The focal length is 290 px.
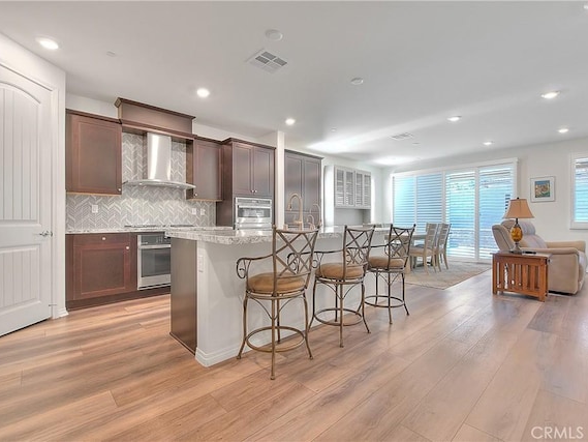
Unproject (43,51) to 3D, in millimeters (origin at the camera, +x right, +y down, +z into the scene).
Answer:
(-2401, -1633, 2857)

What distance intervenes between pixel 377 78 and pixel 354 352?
287 cm

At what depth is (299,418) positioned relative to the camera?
58.5 inches

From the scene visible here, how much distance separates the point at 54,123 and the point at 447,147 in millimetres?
6781

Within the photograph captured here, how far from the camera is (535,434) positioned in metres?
1.31

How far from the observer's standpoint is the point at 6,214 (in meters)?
2.74

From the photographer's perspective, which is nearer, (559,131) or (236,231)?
(236,231)

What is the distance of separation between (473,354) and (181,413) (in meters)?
2.04

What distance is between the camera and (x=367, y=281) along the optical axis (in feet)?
11.5

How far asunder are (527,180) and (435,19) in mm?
5610

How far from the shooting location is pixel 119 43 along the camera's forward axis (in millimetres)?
2681

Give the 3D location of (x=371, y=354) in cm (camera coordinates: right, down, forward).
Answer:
(60, 102, 217)

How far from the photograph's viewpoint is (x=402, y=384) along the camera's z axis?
1753mm

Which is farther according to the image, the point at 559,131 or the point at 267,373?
the point at 559,131

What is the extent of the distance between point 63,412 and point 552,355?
3194 mm

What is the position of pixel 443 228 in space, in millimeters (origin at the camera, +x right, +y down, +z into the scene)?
(2998, 144, 5591)

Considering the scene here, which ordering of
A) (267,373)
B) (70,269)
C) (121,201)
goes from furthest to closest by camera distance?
(121,201)
(70,269)
(267,373)

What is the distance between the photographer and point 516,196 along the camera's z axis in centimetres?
615

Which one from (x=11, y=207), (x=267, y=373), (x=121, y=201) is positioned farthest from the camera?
(x=121, y=201)

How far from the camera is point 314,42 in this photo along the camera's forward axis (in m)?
2.59

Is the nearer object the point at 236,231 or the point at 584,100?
the point at 236,231

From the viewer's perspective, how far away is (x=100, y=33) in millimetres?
2540

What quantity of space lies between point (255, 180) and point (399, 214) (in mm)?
4998
